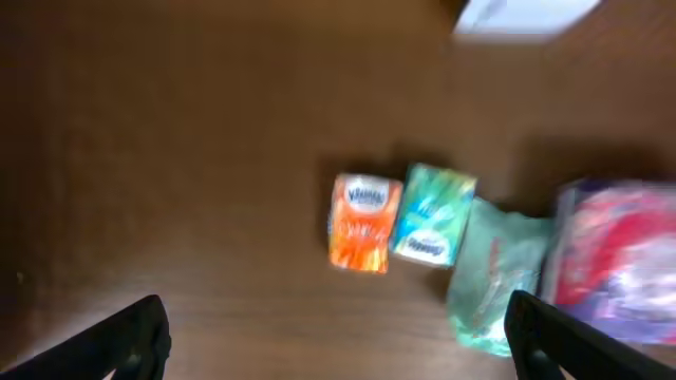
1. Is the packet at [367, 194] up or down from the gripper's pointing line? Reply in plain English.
You'd move down.
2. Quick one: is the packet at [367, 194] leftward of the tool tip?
No.
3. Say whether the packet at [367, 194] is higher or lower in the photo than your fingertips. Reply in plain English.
In the photo, the packet at [367, 194] appears higher than the fingertips.
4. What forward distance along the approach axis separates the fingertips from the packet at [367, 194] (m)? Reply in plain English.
Roughly 0.172 meters.
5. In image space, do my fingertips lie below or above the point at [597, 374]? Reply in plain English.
In the picture, the fingertips are above the point at [597, 374].
